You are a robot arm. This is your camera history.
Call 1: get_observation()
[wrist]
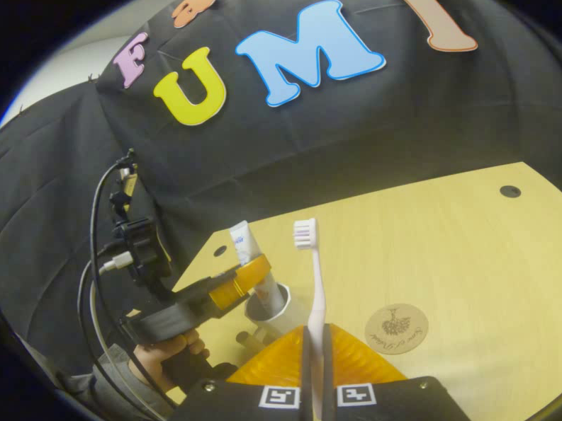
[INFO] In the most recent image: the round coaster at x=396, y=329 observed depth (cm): 22.5
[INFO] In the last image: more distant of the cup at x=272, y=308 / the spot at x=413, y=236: spot at x=413, y=236
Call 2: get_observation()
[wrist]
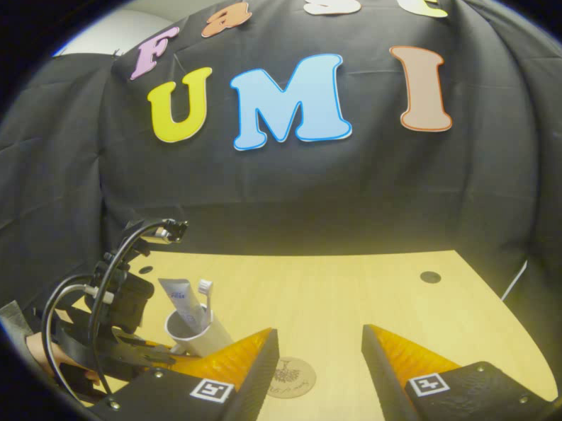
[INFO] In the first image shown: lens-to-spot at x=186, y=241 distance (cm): 101.5
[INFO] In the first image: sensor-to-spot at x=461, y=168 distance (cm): 45.4
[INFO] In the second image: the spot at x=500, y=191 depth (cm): 40.1
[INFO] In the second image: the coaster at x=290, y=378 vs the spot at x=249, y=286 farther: spot at x=249, y=286
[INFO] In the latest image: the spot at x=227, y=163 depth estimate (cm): 70.4
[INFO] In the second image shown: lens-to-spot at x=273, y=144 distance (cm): 62.9
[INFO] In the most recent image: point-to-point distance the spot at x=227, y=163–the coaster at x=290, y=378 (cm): 66.1
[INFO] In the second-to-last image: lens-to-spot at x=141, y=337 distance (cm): 12.4
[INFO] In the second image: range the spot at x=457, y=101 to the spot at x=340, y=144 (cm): 36.4
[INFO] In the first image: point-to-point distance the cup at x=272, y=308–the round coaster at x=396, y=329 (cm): 16.5
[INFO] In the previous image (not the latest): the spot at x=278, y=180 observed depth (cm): 75.3
